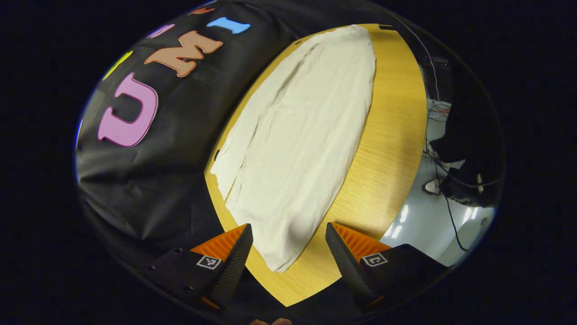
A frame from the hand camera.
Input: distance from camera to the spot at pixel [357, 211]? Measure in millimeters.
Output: 126
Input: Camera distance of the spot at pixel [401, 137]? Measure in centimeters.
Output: 11.4
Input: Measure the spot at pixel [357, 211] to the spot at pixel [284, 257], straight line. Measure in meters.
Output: 0.120
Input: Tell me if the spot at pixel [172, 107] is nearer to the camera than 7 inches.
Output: No
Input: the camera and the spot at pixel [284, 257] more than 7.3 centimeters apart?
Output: Yes
